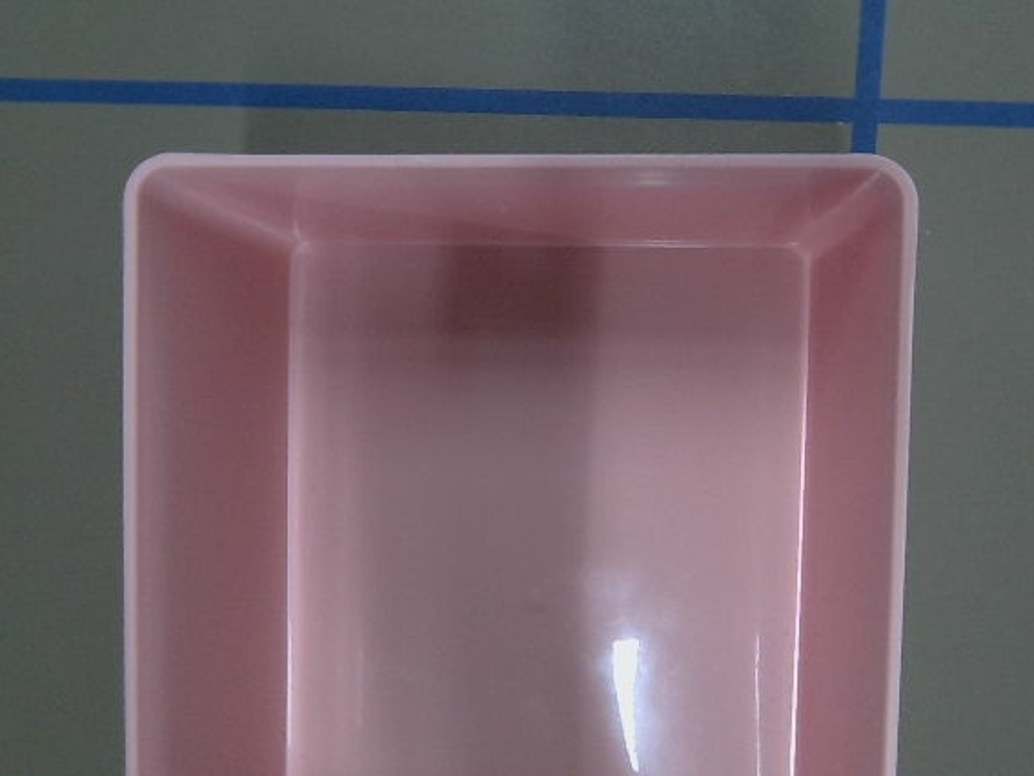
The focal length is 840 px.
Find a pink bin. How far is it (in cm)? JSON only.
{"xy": [514, 449], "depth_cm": 36.2}
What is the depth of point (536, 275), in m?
0.36
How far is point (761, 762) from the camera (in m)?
0.36
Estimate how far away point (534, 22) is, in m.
0.35
